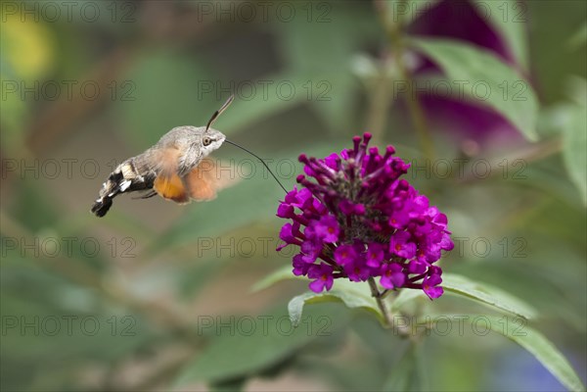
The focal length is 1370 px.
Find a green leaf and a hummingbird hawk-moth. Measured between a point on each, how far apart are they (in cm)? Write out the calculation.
Green leaf: pixel (258, 345), depth ≈ 38.3 cm
Hummingbird hawk-moth: pixel (170, 169), depth ≈ 33.3 cm
Gap in the image plane ≈ 5.2 cm
Depth gap = 38.3 − 33.3 = 5.0 cm
Total distance = √(gap in the image plane² + depth gap²) = √(5.2² + 5.0²) = 7.2 cm
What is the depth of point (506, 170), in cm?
41.5
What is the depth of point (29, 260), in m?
0.45
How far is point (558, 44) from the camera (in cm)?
49.3
